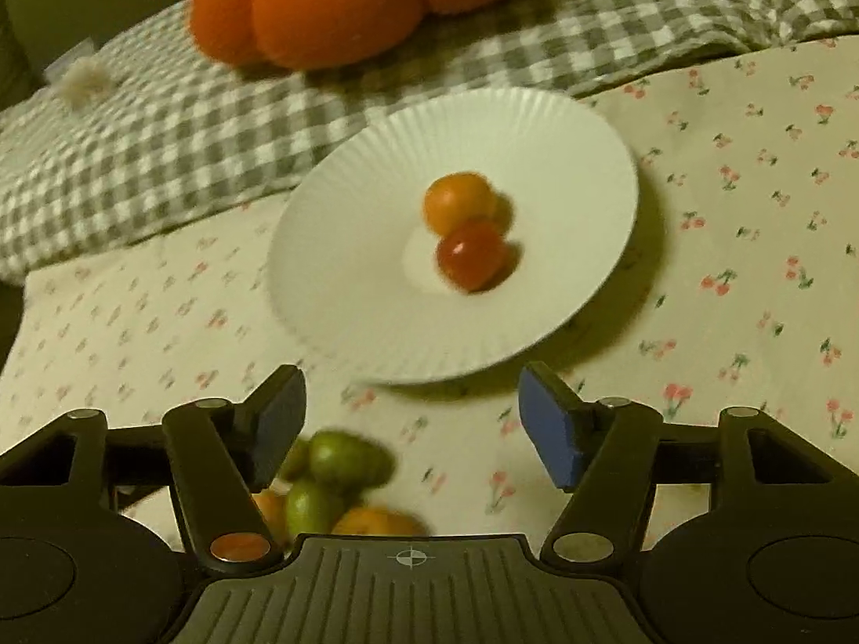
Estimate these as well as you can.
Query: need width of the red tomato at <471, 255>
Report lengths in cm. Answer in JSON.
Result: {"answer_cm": 3.6}
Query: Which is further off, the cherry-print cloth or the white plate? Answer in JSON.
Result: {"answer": "white plate"}
